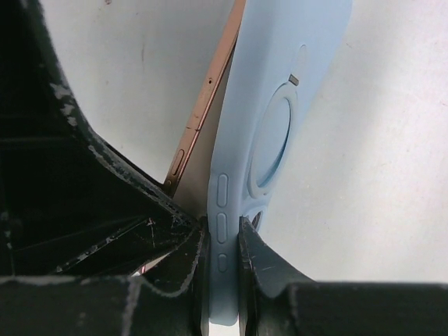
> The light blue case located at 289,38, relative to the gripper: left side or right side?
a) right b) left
a)
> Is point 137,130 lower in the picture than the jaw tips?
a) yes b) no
b)
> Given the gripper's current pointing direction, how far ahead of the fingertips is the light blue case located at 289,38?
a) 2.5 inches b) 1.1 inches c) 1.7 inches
b)
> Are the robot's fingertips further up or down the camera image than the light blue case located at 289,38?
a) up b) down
b)
